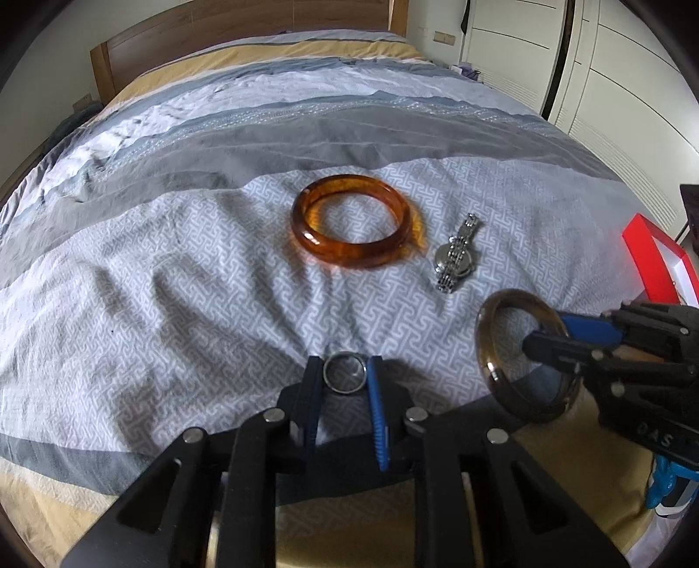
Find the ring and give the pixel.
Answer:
[344,372]

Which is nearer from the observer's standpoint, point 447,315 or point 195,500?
point 195,500

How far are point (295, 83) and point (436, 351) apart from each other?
55.4 centimetres

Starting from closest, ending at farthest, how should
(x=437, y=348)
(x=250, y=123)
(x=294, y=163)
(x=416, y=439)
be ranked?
(x=416, y=439) < (x=437, y=348) < (x=294, y=163) < (x=250, y=123)

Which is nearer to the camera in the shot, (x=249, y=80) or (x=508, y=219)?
(x=508, y=219)

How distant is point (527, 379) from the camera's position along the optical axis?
0.351 feet

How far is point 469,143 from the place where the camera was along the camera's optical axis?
0.762ft

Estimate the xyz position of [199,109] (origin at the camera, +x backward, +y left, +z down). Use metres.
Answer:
(-0.336, 0.258, -0.323)

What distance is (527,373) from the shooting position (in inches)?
4.29

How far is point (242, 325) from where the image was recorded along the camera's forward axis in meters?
0.115

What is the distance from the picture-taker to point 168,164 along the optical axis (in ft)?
0.669

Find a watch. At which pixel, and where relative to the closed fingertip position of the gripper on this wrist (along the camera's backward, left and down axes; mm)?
(457, 252), offset (-16, -65, -59)

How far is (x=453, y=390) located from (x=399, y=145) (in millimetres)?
210

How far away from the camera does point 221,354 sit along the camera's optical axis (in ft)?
0.349

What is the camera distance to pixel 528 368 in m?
0.111

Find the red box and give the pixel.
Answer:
(655, 258)

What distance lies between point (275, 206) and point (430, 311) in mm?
113

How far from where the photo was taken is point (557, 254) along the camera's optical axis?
0.147 metres

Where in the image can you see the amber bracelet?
(353, 227)

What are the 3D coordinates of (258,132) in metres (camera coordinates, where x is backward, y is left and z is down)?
(-0.236, 0.093, -0.171)

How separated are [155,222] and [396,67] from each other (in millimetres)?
890
